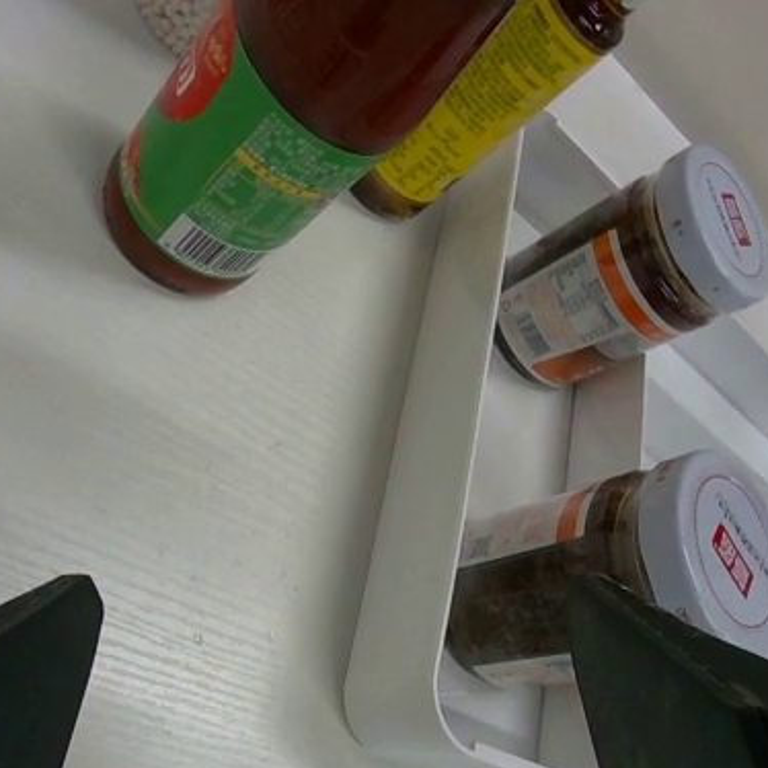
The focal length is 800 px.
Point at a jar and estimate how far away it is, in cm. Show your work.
Pixel: (668, 255)
Endpoints: (593, 207), (661, 343)
Size in pixels = sqrt((661 - 593)^2 + (343 - 207)^2) = 152 px
Physical size ≈ 5.8 cm
Distance = focal length * physical size / size in pixels = 800 * 5.8 / 152 = 30.5 cm
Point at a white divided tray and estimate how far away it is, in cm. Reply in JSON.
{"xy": [407, 697], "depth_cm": 22.5}
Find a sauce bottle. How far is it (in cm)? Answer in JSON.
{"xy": [290, 93], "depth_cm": 17.9}
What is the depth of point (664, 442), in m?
0.384
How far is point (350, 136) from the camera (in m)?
0.187
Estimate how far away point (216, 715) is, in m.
0.223
